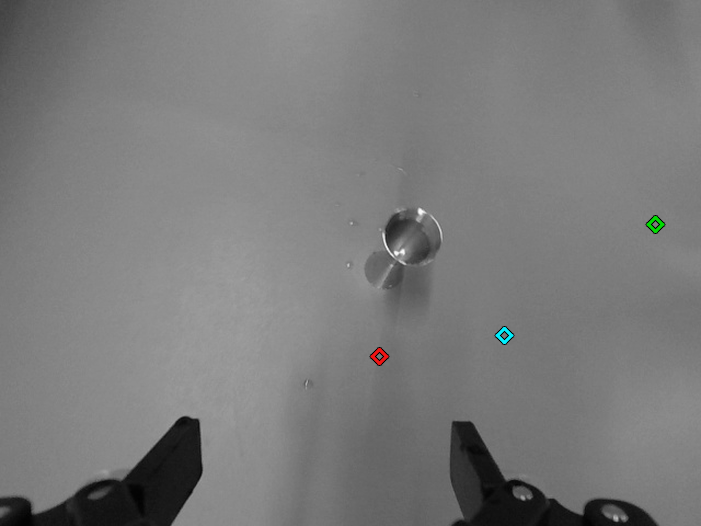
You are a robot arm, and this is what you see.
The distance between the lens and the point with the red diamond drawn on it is 42 centimeters.
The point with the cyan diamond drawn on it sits 45 centimeters from the camera.
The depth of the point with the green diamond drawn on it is 51 centimeters.
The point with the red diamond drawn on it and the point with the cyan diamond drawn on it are 14 centimeters apart.
